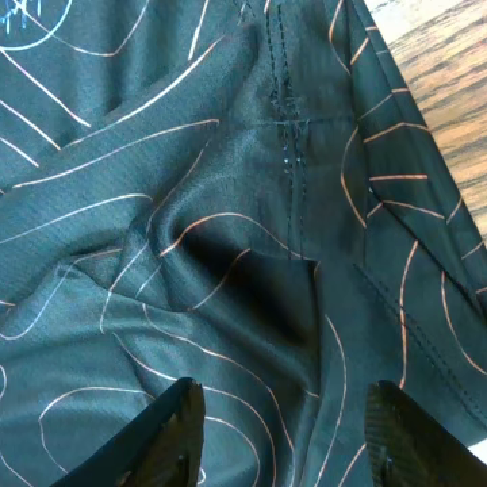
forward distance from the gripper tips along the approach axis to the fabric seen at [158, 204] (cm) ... 5.5
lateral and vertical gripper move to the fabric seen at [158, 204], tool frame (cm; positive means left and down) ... (3.8, -2.5)
